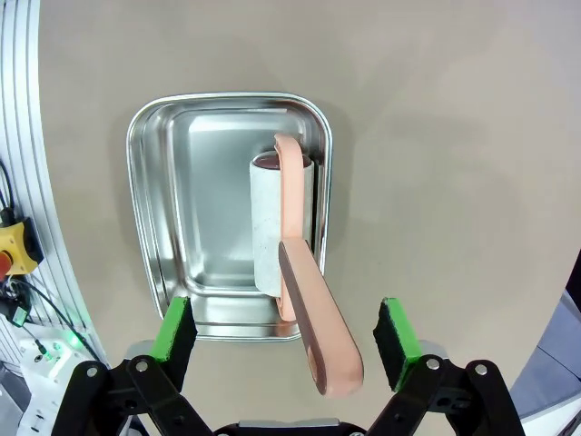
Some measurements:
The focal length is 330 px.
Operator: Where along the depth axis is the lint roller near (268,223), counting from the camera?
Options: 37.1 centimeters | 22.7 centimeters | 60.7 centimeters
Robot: 22.7 centimeters
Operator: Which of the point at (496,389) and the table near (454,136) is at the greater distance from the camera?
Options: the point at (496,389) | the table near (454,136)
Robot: the table near (454,136)
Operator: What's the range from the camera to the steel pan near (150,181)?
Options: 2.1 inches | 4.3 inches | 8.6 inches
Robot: 8.6 inches
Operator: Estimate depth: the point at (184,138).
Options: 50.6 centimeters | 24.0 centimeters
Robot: 24.0 centimeters
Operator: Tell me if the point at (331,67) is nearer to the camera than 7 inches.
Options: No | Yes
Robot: No
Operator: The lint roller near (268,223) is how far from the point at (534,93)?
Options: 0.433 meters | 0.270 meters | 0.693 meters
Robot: 0.270 meters
